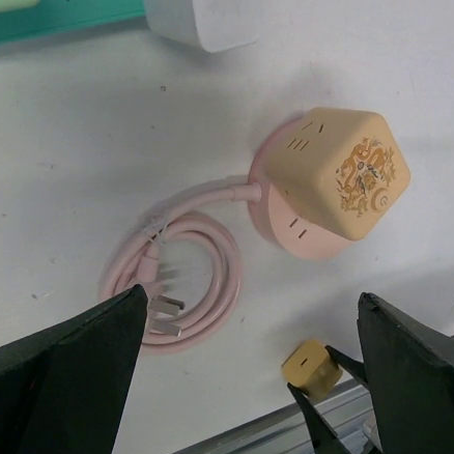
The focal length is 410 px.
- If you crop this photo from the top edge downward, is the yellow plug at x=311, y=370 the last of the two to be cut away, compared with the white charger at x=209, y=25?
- Yes.
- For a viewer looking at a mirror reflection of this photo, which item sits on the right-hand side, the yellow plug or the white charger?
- The white charger.
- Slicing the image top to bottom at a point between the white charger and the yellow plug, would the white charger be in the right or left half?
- Left.
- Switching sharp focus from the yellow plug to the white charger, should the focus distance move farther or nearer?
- Nearer.
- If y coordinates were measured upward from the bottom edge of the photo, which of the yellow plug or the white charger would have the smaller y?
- The yellow plug.
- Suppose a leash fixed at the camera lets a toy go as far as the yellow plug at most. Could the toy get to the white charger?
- Yes.
